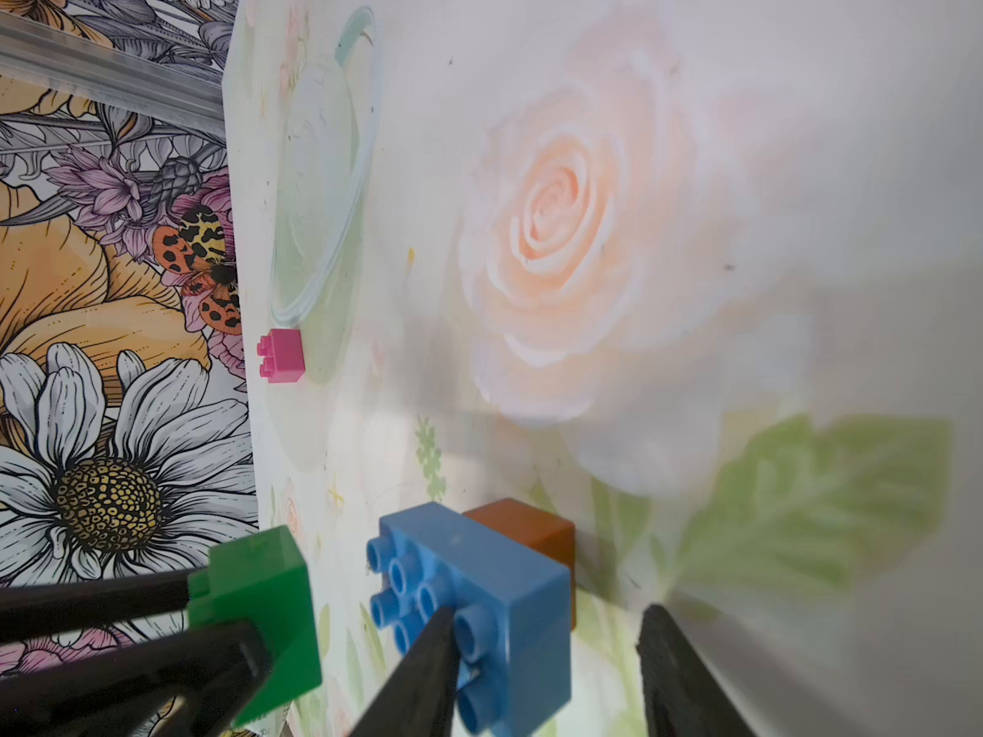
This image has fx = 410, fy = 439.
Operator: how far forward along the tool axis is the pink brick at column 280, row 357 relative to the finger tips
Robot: 22 cm
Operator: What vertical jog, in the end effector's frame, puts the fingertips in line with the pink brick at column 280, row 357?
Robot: Down by 3 cm
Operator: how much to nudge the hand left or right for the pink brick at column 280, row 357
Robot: Left by 20 cm
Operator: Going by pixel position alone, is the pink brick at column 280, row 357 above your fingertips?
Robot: Yes
